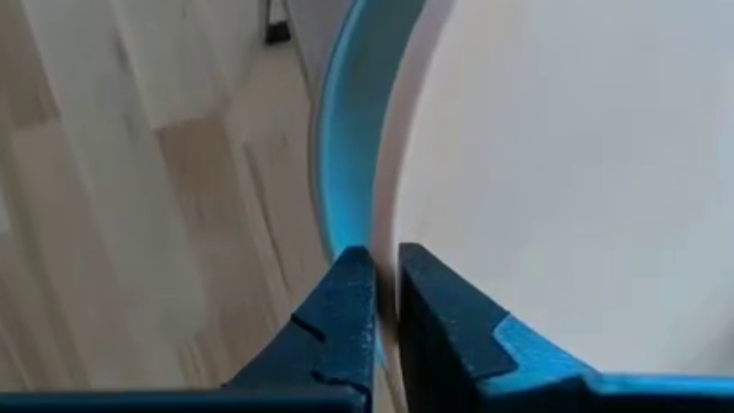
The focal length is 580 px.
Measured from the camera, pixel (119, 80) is 30.1 cm away.
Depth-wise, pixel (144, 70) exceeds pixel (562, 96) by 18.2 cm.
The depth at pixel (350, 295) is 8.2 cm.
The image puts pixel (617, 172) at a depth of 13.4 cm.
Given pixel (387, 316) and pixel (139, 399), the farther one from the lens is pixel (387, 316).
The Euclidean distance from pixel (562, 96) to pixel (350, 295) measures 6.8 cm.
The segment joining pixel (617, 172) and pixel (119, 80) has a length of 26.1 cm.
